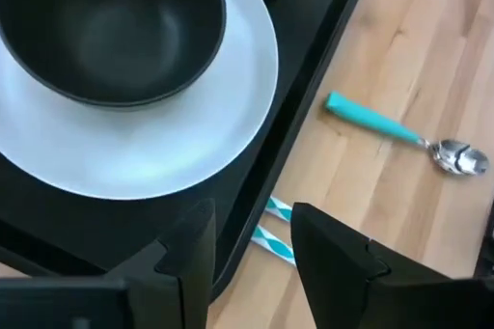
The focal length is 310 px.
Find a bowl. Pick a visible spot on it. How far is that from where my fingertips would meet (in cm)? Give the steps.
Where the fingertips would meet: at (254, 213), depth ≈ 11.0 cm
Bowl: at (114, 41), depth ≈ 27.2 cm
Forward = object depth - fingertip depth = 27.2 - 11.0 = 16.2 cm
Right of the fingertips ≈ -10.7 cm
Down from the fingertips ≈ -12.2 cm
Total distance = sqrt(forward^2 + right^2 + down^2) = sqrt(16.2^2 + (-10.7)^2 + (-12.2)^2) = 22.9 cm
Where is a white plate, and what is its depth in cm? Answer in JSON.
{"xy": [108, 154], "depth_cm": 26.2}
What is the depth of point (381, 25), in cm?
35.8
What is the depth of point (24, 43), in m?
0.206
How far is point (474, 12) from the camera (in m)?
0.393
